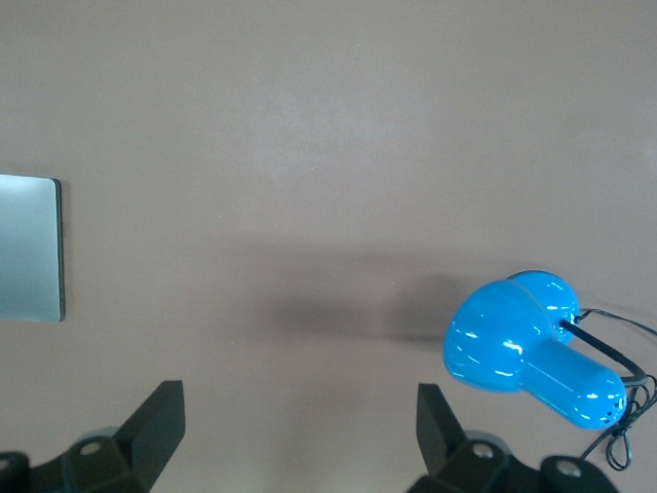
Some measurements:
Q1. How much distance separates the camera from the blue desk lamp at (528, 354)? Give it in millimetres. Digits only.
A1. 338

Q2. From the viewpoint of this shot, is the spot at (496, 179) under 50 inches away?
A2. Yep

